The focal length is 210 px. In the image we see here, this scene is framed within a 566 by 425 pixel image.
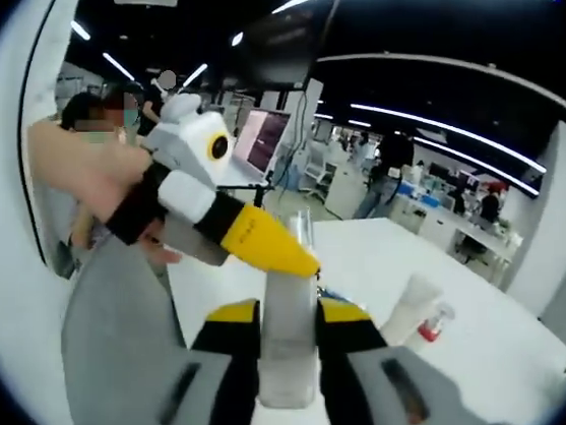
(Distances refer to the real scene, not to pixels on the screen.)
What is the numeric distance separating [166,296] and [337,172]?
10.055ft

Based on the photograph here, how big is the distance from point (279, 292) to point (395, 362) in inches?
2.64

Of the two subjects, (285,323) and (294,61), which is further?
(294,61)

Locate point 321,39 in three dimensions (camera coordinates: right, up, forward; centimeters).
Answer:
(9.0, 42.1, 38.5)

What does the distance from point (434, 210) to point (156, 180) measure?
2.740 metres

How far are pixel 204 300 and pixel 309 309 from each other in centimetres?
32.8

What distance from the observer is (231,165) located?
0.788 meters

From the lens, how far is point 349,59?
3.060 m

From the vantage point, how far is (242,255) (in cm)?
10.1

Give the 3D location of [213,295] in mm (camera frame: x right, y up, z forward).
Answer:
(-135, -161, 377)

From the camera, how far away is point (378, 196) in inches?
93.26

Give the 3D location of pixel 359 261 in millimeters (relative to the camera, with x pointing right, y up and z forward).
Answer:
(240, -158, 634)

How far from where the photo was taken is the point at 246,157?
0.793m

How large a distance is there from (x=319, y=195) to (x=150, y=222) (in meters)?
3.500

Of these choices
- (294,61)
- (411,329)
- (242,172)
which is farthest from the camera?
(242,172)

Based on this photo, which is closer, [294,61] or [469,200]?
[294,61]

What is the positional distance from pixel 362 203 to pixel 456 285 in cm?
208.1

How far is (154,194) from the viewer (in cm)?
12.9

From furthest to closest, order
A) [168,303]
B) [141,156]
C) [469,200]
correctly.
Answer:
[469,200] > [168,303] > [141,156]

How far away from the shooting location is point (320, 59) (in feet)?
10.753

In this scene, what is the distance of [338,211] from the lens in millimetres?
3158

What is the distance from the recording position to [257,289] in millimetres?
430

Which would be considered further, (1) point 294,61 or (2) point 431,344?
(1) point 294,61
